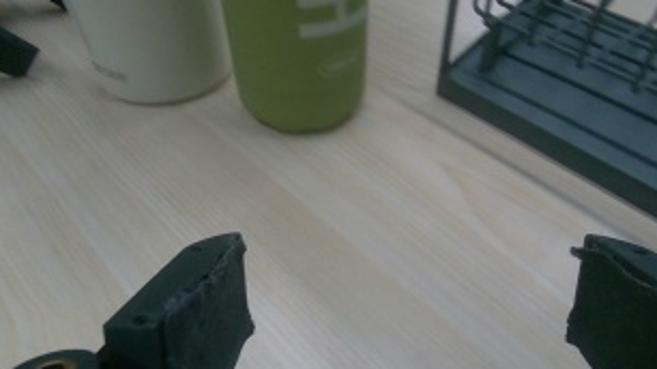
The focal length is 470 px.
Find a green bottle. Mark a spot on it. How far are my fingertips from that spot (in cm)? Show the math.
Where the fingertips would meet: at (403, 254), depth: about 11.2 cm
Green bottle: at (295, 9), depth: about 19.9 cm
Forward = object depth - fingertip depth = 19.9 - 11.2 = 8.7 cm
Right of the fingertips: about -3.9 cm
Down from the fingertips: about -10.0 cm
Total distance = sqrt(forward^2 + right^2 + down^2) = sqrt(8.7^2 + (-3.9)^2 + (-10.0)^2) = 13.8 cm
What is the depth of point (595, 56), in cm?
25.3
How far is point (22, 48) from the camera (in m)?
0.27
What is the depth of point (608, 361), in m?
0.09
